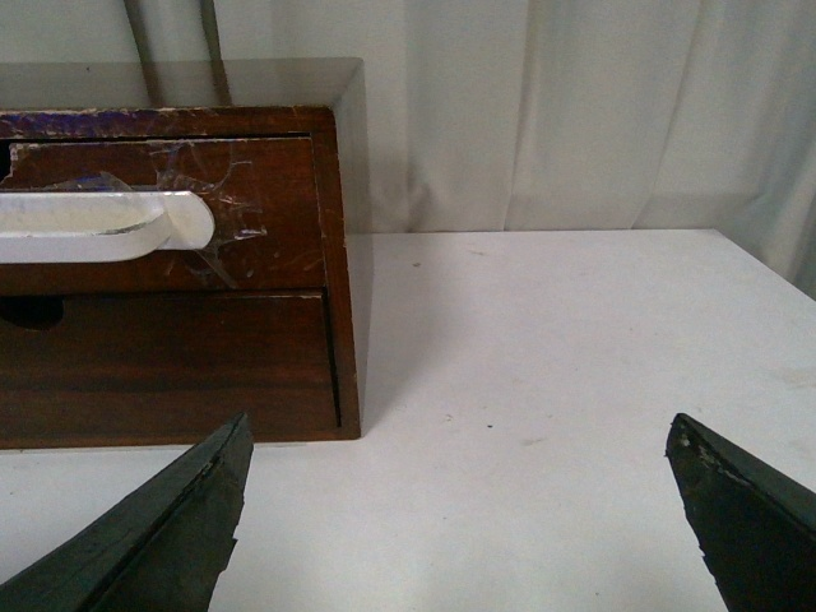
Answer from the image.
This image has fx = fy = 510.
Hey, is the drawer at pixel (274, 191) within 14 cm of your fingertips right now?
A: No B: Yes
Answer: A: No
